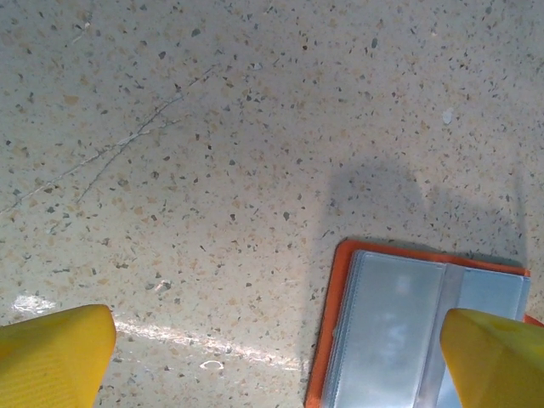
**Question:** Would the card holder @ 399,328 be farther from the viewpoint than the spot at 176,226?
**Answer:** yes

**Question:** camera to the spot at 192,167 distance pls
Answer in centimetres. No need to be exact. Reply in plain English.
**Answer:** Measured from the camera, the spot at 192,167 is 16 cm away.

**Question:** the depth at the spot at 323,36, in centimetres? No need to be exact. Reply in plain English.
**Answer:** The spot at 323,36 is at a depth of 17 cm.

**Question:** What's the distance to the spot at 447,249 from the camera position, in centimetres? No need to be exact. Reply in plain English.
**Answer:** The distance from the camera to the spot at 447,249 is 21 cm.

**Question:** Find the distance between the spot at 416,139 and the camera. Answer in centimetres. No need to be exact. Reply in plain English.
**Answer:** Measured from the camera, the spot at 416,139 is 19 cm away.

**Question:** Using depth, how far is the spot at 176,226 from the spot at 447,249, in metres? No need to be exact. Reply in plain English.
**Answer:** From the spot at 176,226 to the spot at 447,249 it is 0.16 m.

